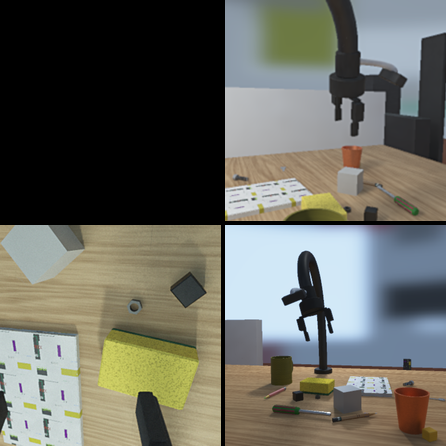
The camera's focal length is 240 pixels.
Give the 3D distance separating the nut at (133, 310) and the cube at (188, 290). Answer in mm. Answer in a sentence.
The estimated distance from the cube at (188, 290) to the nut at (133, 310) is 69 millimetres.
Give the 3D distance separating pixel (92, 340) and pixel (160, 240). Answer in mm. Answer in a sentence.
The estimated distance from pixel (160, 240) to pixel (92, 340) is 150 millimetres.
Give the 3D distance separating the sponge at (148, 367) and the book at (37, 385). Answer in mm. Answer in a sentence.
The estimated distance from the book at (37, 385) to the sponge at (148, 367) is 185 millimetres.
Give the 3D distance separating pixel (8, 272) and pixel (137, 443). Answer in mm. Answer in a sentence.
The estimated distance from pixel (137, 443) to pixel (8, 272) is 319 millimetres.
Give the 3D distance separating pixel (37, 225) and pixel (143, 289). Answer in mm. Answer in a sentence.
The estimated distance from pixel (143, 289) to pixel (37, 225) is 138 millimetres.
Find the distance between the book at (37, 385) and the camera. Answer in mm. Answer in a sentence.
In camera coordinates, the book at (37, 385) has a depth of 375 millimetres.
Can you tell how far the cube at (188, 290) is from the camera, in mm? Answer in a sentence.
From the look of it, the cube at (188, 290) is 262 millimetres from the camera.
